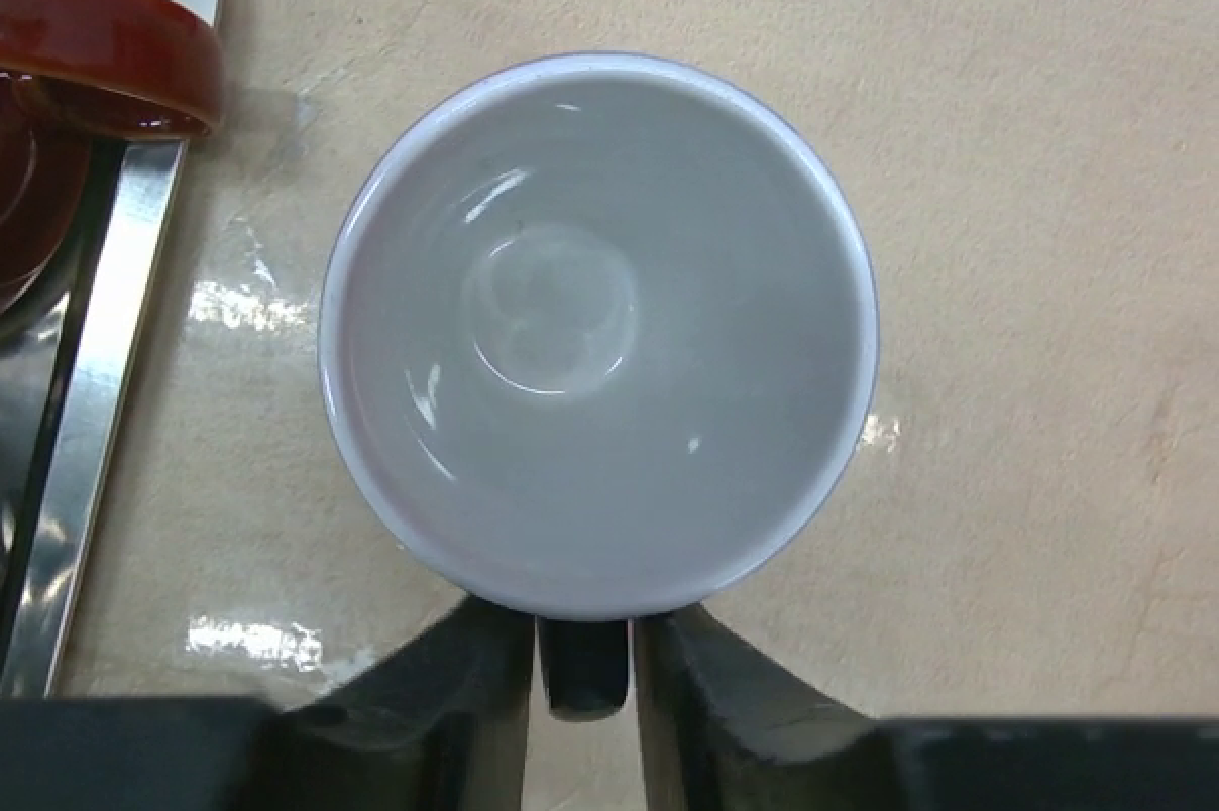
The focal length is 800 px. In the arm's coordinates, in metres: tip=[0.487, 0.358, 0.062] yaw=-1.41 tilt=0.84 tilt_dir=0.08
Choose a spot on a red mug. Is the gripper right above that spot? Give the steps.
Red mug: at (41, 63)
Where the gripper would land: (581, 569)
Offset right in the image ≈ -0.083 m
Offset up in the image ≈ 0.082 m
Image right, in the arm's axes = (cos(yaw), sin(yaw)) = (cos(-1.41), sin(-1.41)) = (0.160, -0.987)
Image up, in the arm's axes = (-sin(yaw), cos(yaw)) = (0.987, 0.160)
Move = offset right × image right + offset up × image up = -0.083 × (0.160, -0.987) + 0.082 × (0.987, 0.160) = (0.068, 0.095) m
New position = tip + move = (0.487, 0.358) + (0.068, 0.095) = (0.555, 0.453) m
Length of the move = √(0.068² + 0.095²) = 0.117 m
Lined up (within 0.02 m)? 0.117 ≥ 0.02, so no
